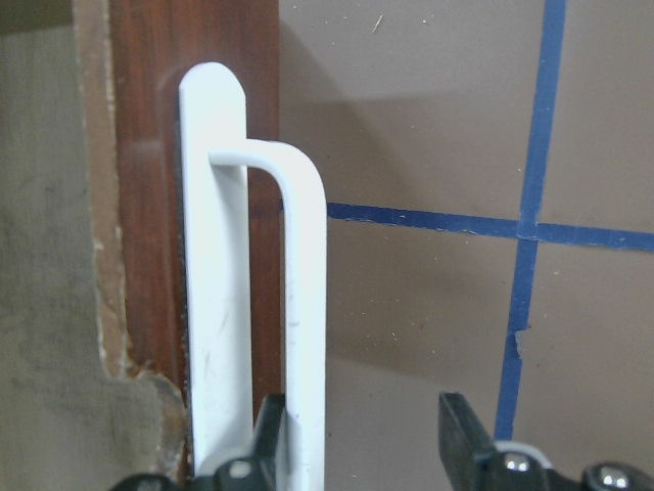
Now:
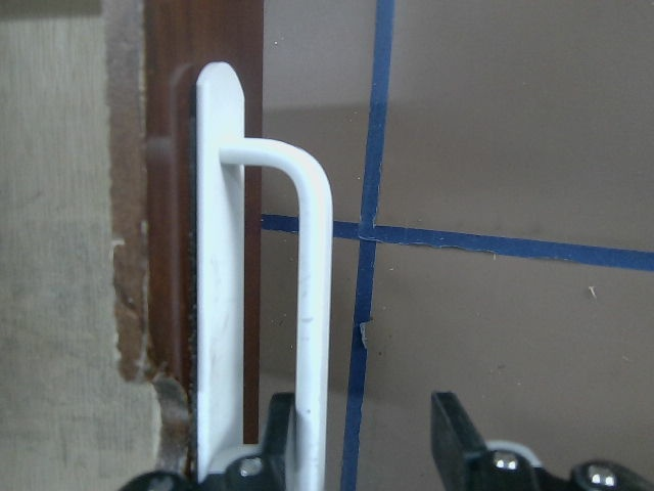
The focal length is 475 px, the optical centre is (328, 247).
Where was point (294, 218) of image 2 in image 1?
[441, 214]
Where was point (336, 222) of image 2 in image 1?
[490, 219]
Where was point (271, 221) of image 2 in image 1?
[413, 217]
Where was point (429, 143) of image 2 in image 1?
[611, 129]
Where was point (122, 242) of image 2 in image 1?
moved
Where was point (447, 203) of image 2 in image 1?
[630, 198]
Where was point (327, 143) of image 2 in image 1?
[482, 131]
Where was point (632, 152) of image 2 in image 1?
out of view
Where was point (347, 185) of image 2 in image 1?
[505, 178]
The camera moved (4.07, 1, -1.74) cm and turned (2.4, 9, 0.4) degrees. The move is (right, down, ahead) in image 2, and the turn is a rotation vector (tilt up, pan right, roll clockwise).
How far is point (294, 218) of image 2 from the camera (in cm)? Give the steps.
In image 1: (441, 214)
Lens distortion: small
Corrected for the turn = (441, 214) rotated by (-2.4, -9, -0.4) degrees = (364, 234)
Parallax in x = 364 - 294 = 70 px
Pixels from centre = 364 - 328 = 36 px
Depth = (focal length * move right - pixels from centre * move ahead) / parallax = (475 * 4.07 - 36 * (-1.74)) / 70 = (1933.25 - (-62.64)) / 70 = 1995.89 / 70 = 28.5 cm
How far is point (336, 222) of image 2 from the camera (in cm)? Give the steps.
In image 1: (490, 219)
Lens distortion: small
Corrected for the turn = (490, 219) rotated by (-2.4, -9, -0.4) degrees = (410, 239)
Parallax in x = 410 - 336 = 74 px
Pixels from centre = 410 - 328 = 82 px
Depth = (focal length * move right - pixels from centre * move ahead) / parallax = (475 * 4.07 - 82 * (-1.74)) / 74 = (1933.25 - (-142.68)) / 74 = 2075.93 / 74 = 28.1 cm
